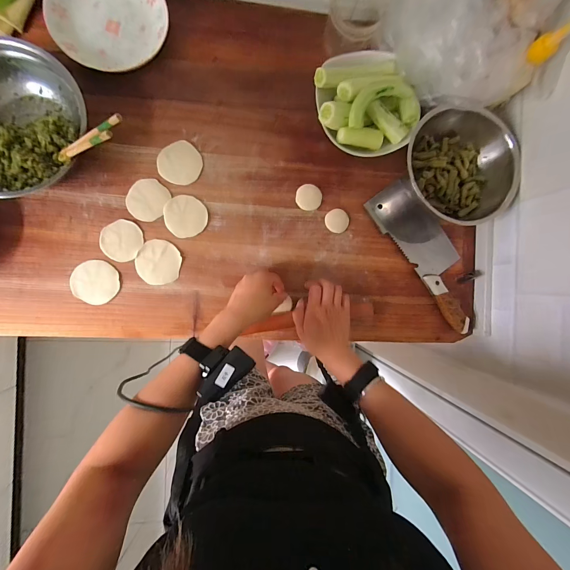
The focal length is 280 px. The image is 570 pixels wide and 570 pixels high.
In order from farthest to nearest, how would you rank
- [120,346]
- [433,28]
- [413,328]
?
[120,346] → [413,328] → [433,28]

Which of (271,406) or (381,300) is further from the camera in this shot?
(381,300)

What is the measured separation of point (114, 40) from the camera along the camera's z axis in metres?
0.458

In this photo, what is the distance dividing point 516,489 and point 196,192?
2.554 ft

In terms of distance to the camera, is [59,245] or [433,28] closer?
[433,28]

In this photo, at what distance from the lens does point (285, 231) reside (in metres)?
0.501

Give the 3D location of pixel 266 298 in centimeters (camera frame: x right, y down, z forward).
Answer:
(-2.7, 2.0, 40.2)

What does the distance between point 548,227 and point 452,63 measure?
0.930 ft

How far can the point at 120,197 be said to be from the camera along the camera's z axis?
1.533 feet

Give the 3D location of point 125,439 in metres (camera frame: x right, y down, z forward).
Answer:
(-0.168, 0.162, 0.292)

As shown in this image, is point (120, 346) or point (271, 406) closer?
point (271, 406)

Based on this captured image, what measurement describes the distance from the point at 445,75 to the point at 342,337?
0.412 metres

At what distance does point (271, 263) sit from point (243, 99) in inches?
11.62

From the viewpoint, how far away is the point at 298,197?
19.71 inches

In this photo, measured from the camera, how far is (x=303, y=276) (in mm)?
507

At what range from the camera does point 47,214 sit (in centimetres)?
45.8

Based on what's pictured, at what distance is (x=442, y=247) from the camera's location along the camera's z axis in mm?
532

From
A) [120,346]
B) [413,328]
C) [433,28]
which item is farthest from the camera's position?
[120,346]

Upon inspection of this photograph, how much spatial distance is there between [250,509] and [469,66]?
644mm

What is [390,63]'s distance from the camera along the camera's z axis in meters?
0.451

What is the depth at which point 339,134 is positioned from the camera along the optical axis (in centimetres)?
45.8

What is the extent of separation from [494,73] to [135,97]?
1.801 feet

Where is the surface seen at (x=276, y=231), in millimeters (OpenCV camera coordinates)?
(-16, -97, 498)
